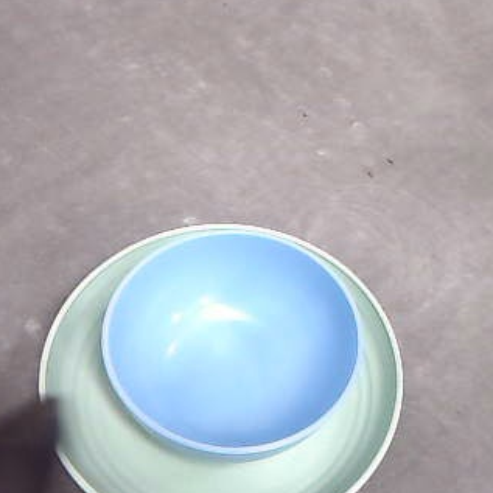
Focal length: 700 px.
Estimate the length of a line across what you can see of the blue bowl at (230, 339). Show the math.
True span ≈ 13.1 cm
Opposite edges: (138, 265), (321, 419)
Span in pixels = √((321 - 138)² + (419 - 265)²) = 239 px
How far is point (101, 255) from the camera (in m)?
0.462
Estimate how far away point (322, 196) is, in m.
0.524
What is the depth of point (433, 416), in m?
0.426
